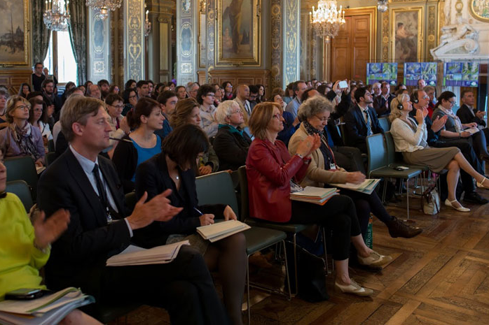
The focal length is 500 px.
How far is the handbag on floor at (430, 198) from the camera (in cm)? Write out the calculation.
Edges: (432, 186), (434, 215)
Real size: about 31.4 cm
Size in pixels = sqrt((434 - 432)^2 + (215 - 186)^2) = 29 px
Distance from the camera = focal length * real size / size in pixels = 500 * 31.4 / 29 = 541.4 cm
